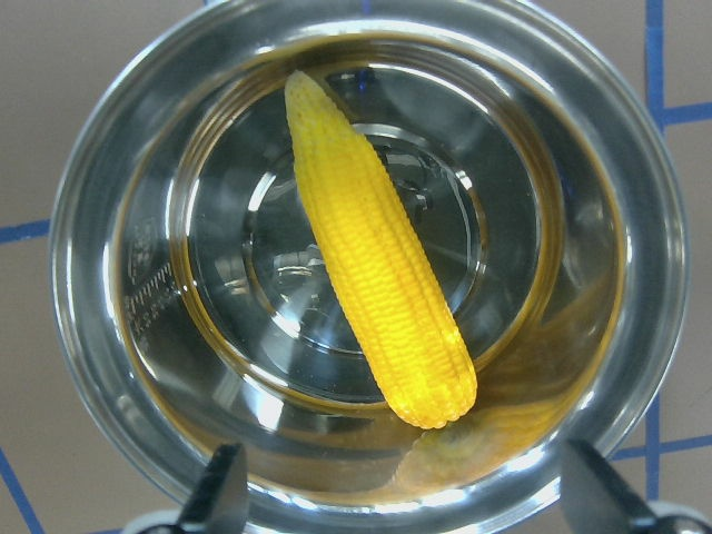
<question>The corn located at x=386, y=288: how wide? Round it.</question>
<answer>0.04 m.</answer>
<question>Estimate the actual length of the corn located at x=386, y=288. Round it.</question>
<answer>0.18 m.</answer>
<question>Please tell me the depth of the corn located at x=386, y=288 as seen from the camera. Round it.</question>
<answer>0.23 m.</answer>
